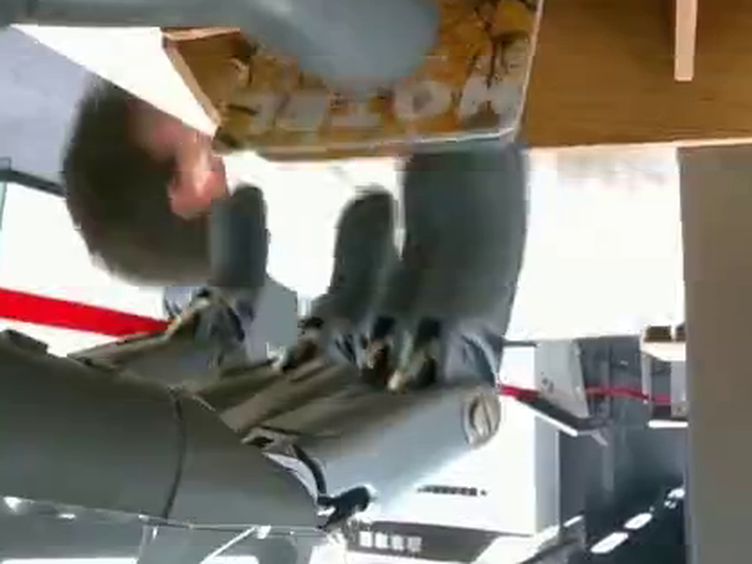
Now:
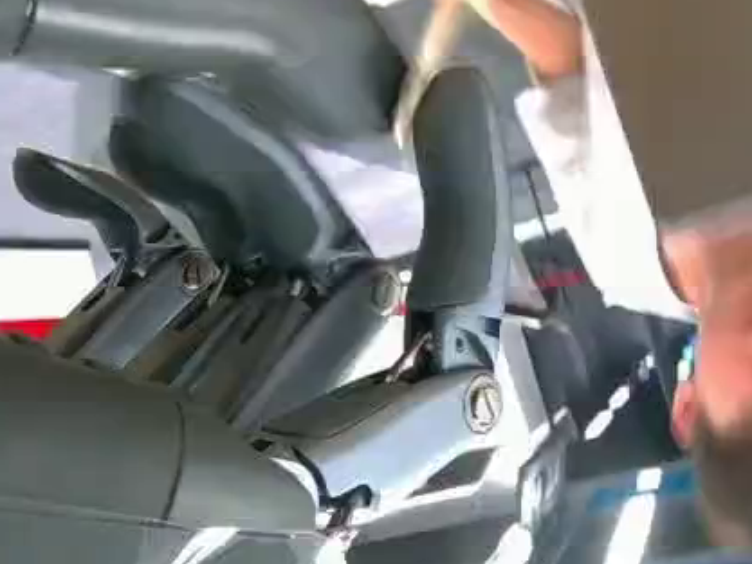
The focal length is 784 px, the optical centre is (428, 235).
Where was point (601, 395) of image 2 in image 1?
[621, 517]
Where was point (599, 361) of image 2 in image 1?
[629, 479]
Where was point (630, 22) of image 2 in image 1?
[729, 311]
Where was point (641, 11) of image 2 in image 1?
[745, 303]
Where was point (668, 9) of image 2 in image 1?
out of view
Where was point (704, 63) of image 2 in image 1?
out of view
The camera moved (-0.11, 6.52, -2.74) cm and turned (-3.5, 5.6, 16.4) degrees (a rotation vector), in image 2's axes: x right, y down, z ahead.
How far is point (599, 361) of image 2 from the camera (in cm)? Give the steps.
In image 1: (629, 479)
Lens distortion: small
Corrected for the turn = (629, 479) rotated by (3.5, -5.6, -16.4) degrees = (599, 370)
Parallax in y = 370 - 361 = 9 px, too small to triangulate
Estimated depth ≈ 545.7 cm
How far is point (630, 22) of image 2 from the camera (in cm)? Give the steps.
In image 1: (729, 311)
Lens distortion: small
Corrected for the turn = (729, 311) rotated by (3.5, -5.6, -16.4) degrees = (647, 187)
Parallax in y = 187 - 22 = 165 px
Pixels from centre = 187 - 235 = -48 px
Depth = (focal length * move down - pixels from centre * move ahead) / parallax = (784 * 6.52 - (-48) * (-2.74)) / 165 = (5111.68 - 131.52) / 165 = 4980.16 / 165 = 30.2 cm
